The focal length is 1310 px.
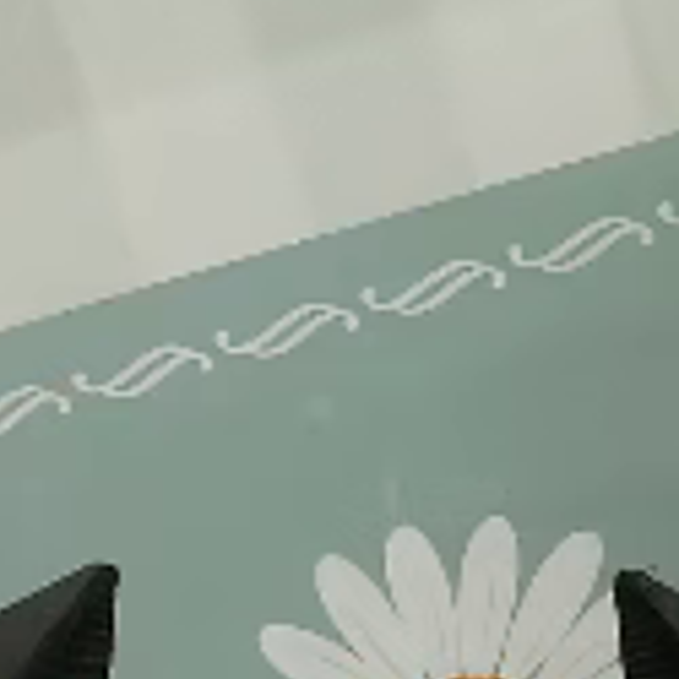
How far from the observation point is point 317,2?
28.4 centimetres

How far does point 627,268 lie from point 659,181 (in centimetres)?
2.0

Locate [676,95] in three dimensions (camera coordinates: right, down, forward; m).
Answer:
(0.073, -0.053, 0.285)

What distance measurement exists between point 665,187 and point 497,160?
0.038m

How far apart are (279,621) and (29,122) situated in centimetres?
12.8

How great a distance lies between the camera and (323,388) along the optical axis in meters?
0.300

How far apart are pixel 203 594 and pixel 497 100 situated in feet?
0.436

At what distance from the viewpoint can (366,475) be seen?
0.302m

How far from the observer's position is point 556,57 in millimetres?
285

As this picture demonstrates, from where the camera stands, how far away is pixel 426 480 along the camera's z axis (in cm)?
30.2

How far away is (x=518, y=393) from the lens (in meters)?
0.298

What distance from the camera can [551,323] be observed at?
0.295 meters

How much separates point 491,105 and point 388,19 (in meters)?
0.029

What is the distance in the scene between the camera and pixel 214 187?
0.292m

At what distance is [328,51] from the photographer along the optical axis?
11.25 inches

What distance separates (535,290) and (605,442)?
0.039 m

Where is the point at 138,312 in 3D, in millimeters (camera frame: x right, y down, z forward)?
(-45, -6, 298)

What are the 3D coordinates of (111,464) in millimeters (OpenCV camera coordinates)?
(-53, 29, 304)
